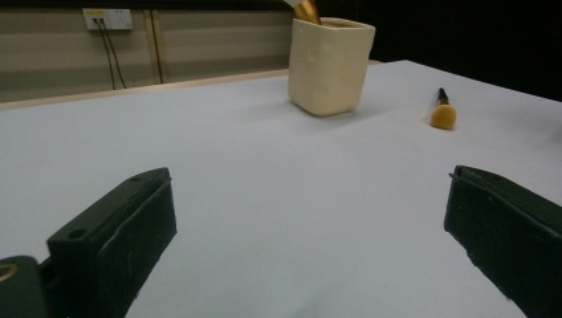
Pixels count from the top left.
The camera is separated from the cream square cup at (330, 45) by 320 millimetres.
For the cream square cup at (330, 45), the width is 95 millimetres.
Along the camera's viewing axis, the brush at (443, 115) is 369 millimetres out.
